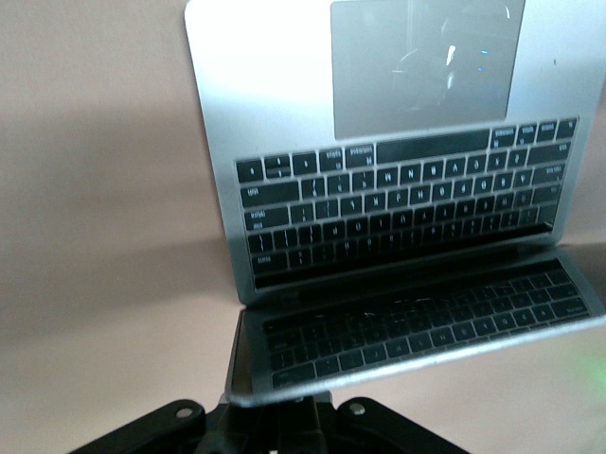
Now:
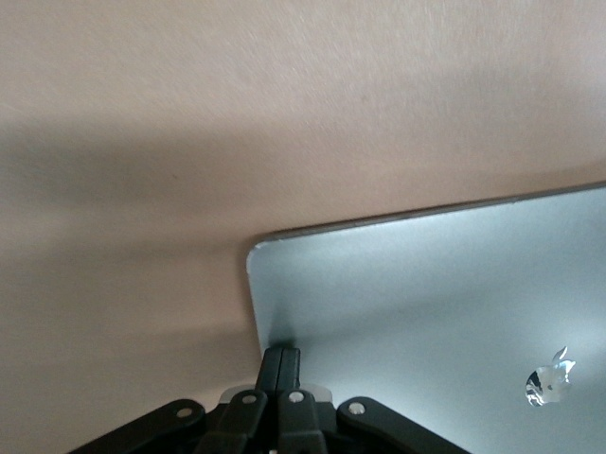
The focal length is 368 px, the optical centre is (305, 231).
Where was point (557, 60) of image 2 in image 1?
out of view
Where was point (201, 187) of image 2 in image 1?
out of view
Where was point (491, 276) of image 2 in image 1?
[379, 58]
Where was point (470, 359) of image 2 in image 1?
[366, 133]
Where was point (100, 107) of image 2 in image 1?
out of view
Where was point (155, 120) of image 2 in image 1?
out of view
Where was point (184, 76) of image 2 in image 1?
out of view
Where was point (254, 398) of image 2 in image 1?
on the gripper
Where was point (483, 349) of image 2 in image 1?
[376, 125]
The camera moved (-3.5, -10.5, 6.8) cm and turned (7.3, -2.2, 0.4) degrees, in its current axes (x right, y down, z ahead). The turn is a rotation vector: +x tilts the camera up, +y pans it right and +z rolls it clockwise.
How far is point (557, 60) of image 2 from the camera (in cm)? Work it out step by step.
In image 1: out of view, so can't triangulate
Depth ≈ 15.7 cm
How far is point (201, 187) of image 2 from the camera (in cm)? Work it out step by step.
In image 1: out of view, so can't triangulate
Depth ≈ 14.4 cm
